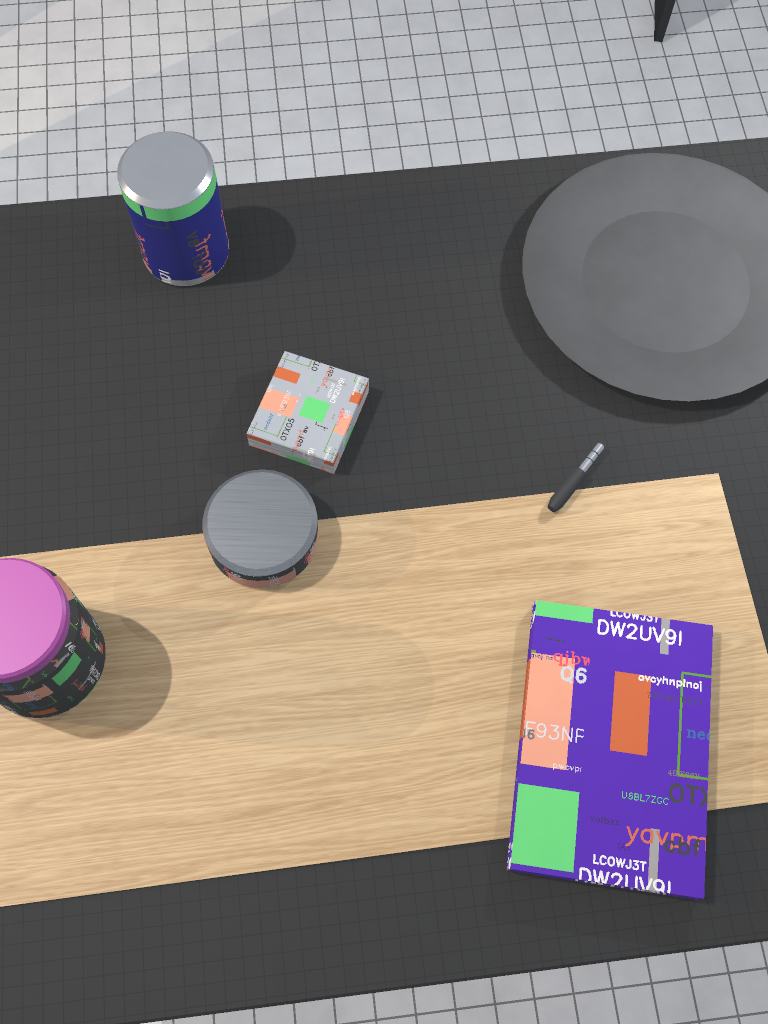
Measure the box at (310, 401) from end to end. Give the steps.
Real size ≈ 8.2 cm
Edges: (291, 459), (324, 364)
Apparent size = √((324 - 291)² + (459 - 364)²) = 101 px
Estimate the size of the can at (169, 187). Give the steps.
Real size ≈ 12.4 cm
Edges: (154, 133), (197, 283)
Apparent size = √((197 - 154)² + (283 - 133)²) = 156 px
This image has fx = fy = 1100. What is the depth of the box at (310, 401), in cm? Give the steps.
Depth = focal length · real size / apparent size = 1100 · 8.2 / 101 = 89.3 cm
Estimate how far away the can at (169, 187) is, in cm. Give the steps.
Depth = focal length · real size / apparent size = 1100 · 12.4 / 156 = 87.4 cm
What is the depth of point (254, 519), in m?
0.810
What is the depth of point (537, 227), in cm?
93.9
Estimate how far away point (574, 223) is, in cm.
94.8
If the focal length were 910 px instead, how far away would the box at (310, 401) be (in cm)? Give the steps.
Depth = focal length · real size / apparent size = 910 · 8.2 / 101 = 73.9 cm
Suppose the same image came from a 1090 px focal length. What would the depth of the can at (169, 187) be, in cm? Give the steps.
Depth = focal length · real size / apparent size = 1090 · 12.4 / 156 = 86.6 cm
